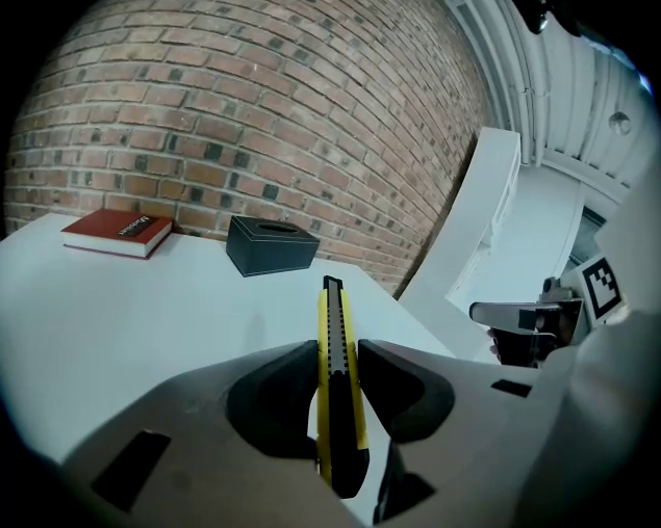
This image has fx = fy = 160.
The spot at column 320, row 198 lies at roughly 482 mm from the camera.
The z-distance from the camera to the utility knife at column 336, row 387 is 86 mm.
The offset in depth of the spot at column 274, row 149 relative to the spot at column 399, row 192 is -274 mm.
